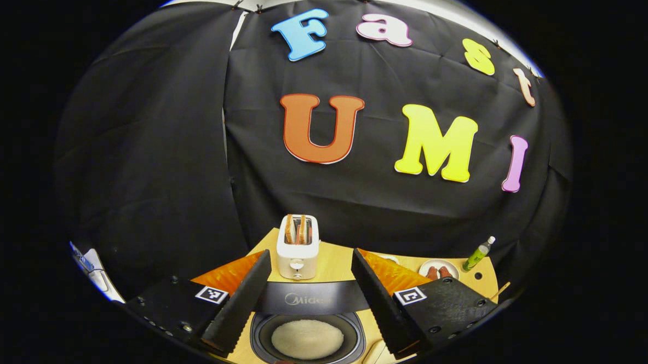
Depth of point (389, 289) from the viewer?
Approximately 8.0cm.
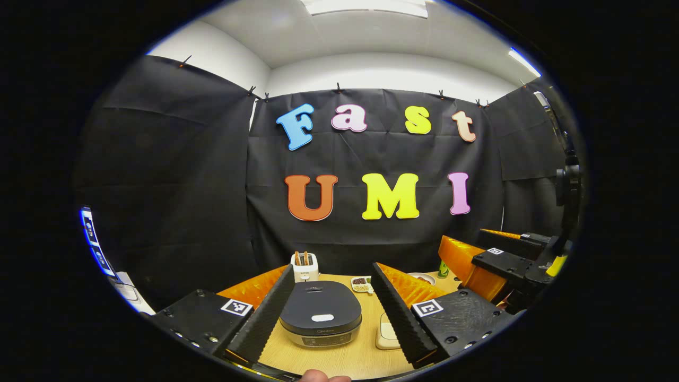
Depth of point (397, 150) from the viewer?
Approximately 92.5cm.
